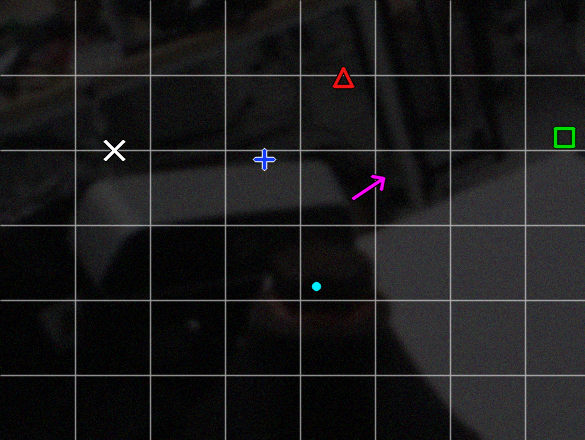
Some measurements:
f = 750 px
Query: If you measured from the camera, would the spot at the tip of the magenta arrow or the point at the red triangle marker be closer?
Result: spot at the tip of the magenta arrow
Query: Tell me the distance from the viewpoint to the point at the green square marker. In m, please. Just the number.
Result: 2.21
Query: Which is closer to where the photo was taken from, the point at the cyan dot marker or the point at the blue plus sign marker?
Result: point at the cyan dot marker
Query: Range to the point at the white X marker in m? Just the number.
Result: 3.15
